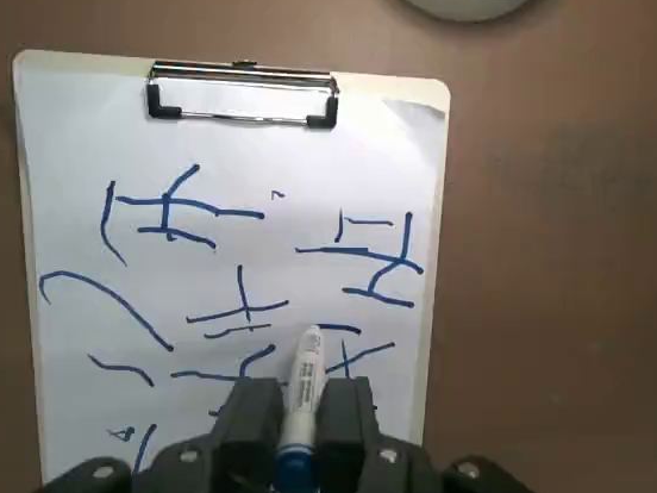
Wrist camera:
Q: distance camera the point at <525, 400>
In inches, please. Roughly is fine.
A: Roughly 11in
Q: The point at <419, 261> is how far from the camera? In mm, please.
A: Roughly 266mm
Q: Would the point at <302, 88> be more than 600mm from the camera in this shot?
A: No
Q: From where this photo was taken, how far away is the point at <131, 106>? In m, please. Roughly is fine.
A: Roughly 0.23m
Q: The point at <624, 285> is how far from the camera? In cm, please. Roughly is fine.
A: Roughly 29cm
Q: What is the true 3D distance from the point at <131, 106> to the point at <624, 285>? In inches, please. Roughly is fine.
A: Roughly 12in
